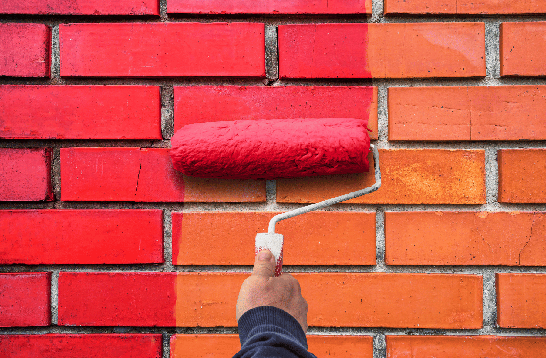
Prompt: So how far away from us is the ribbed cuff in this picture?
Response: About 38.1 cm.

Prompt: Report the depth value at the roller frame wire.
Response: About 47.1 cm.

Prompt: Tell me the distance between the camera and the paint roller.
Response: About 46.2 cm.

Prompt: Say how far the roller frame wire near <332, 200> is from the point at <399, 287>.
Response: About 16.7 cm.

